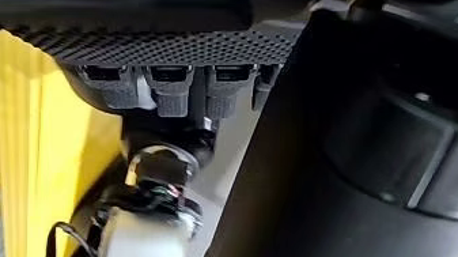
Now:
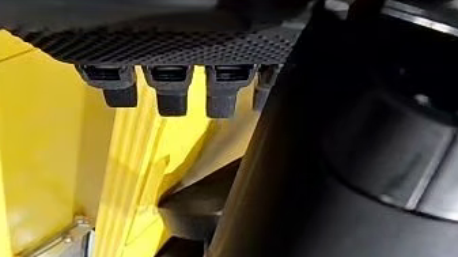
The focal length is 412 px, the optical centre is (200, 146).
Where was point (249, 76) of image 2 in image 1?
on the gripper
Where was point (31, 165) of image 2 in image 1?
out of view
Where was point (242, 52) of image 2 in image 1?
on the gripper
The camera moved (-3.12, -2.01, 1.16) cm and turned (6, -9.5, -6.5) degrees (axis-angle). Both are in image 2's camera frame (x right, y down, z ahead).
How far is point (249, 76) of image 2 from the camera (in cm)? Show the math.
Same point in image 1: it moves with the camera, so can't triangulate
Depth by eye: about 13.0 cm
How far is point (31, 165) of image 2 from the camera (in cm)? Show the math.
Same point in image 1: out of view, so can't triangulate
Depth by eye: about 88.9 cm
